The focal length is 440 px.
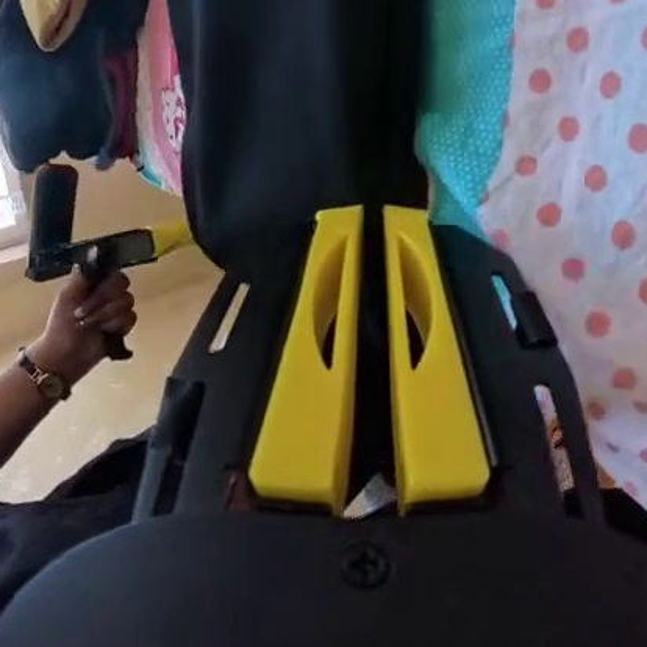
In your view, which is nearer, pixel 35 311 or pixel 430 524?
pixel 430 524

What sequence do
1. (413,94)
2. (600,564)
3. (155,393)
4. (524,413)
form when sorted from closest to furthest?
(600,564) → (524,413) → (413,94) → (155,393)

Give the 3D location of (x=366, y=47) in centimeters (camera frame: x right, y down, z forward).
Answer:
(1.2, -8.0, 11.1)

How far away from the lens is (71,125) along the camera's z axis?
0.595 metres

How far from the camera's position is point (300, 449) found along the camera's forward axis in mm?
71

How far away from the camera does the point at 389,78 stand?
0.118 meters

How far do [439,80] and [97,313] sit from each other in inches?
15.76

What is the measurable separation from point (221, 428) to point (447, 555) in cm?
4.1

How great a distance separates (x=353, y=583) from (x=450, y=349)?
46 mm

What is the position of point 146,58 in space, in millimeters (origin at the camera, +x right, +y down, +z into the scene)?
(-265, -365, 523)

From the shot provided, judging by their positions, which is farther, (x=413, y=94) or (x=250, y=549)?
(x=413, y=94)

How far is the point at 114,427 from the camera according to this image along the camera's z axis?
1.357 metres

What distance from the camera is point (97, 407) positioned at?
1.408 meters

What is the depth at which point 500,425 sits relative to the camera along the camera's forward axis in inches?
2.78

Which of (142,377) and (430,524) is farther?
(142,377)

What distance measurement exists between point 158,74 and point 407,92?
49.8 centimetres

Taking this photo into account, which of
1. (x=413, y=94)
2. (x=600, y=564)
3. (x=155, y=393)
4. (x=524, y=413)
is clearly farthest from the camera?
(x=155, y=393)

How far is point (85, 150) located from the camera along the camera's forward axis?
65.4 centimetres

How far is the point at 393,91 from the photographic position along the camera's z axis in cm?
11.9

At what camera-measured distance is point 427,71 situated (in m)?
0.112

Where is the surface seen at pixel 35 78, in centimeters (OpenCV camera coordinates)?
(-44.7, -34.0, 51.1)

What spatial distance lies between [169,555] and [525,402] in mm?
61

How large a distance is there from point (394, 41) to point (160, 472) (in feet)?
0.411
